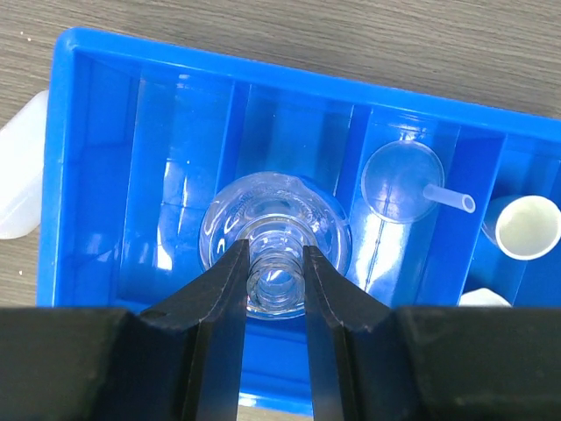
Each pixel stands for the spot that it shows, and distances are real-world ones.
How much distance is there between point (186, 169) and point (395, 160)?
0.527ft

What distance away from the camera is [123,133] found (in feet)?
0.799

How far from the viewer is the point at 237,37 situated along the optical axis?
0.822ft

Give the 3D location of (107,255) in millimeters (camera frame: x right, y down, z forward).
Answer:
(-130, 34, 255)

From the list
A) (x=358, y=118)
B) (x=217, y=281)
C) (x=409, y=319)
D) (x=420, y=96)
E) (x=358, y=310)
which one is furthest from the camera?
(x=358, y=118)

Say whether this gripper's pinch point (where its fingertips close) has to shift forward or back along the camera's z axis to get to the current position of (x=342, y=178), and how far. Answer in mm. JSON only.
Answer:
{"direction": "forward", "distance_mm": 107}

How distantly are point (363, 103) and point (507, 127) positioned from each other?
0.251 ft

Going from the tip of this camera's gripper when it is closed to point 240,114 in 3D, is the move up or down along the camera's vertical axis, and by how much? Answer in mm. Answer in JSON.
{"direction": "up", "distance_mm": 84}

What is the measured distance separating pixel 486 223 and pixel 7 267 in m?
0.381

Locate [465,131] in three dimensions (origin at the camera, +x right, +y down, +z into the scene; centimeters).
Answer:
(10.9, -4.7, 20.1)

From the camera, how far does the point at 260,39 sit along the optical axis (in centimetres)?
25.1

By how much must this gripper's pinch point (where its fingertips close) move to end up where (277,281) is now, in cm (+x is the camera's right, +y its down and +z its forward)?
(0.1, 1.1, -1.1)

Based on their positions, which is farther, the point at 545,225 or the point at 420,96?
the point at 545,225

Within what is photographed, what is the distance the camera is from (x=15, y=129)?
217 mm

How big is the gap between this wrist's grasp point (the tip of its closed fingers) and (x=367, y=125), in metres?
0.100

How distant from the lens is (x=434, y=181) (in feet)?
0.860

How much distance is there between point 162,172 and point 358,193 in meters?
0.153

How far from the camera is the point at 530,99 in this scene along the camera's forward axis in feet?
0.838

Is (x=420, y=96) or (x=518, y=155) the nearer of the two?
(x=420, y=96)

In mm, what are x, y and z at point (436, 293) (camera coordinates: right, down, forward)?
(112, 60, 247)

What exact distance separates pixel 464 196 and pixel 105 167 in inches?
8.59

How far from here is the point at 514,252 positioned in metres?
0.235

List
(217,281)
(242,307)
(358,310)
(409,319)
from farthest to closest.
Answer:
1. (242,307)
2. (217,281)
3. (358,310)
4. (409,319)

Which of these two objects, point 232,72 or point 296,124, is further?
point 296,124

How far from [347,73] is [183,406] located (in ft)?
0.805

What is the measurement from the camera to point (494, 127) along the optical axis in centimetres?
17.7

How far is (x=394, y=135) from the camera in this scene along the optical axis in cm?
25.6
